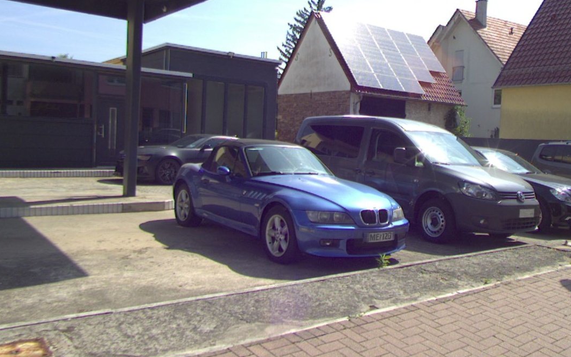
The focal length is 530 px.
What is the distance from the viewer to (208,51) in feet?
61.5

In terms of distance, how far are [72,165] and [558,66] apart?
17.7 m

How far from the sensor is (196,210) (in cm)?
608

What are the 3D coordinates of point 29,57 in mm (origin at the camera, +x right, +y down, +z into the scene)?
(-6706, -3079, 14409)

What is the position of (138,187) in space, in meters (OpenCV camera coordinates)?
(-2.03, 0.12, 7.58)

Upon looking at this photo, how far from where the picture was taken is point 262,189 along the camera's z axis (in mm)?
5510

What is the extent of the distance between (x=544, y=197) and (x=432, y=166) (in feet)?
8.54

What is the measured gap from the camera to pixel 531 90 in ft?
73.9

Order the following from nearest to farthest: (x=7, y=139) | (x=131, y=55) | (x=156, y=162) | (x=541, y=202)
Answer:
1. (x=156, y=162)
2. (x=541, y=202)
3. (x=7, y=139)
4. (x=131, y=55)

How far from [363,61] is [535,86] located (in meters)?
8.51

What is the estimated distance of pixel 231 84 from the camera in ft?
63.9

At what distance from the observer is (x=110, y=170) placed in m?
13.3

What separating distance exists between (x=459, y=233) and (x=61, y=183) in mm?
9572

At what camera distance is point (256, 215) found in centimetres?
529

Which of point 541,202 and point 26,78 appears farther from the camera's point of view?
point 26,78

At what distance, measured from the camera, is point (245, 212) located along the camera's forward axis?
17.1 ft

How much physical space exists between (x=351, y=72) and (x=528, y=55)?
7813 mm

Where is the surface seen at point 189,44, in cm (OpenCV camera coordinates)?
(-327, -440, 1837)

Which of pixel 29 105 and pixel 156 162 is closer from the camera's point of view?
pixel 156 162

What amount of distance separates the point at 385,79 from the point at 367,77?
1383 mm

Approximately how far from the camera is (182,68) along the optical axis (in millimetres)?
18351

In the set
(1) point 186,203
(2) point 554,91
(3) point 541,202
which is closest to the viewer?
(1) point 186,203
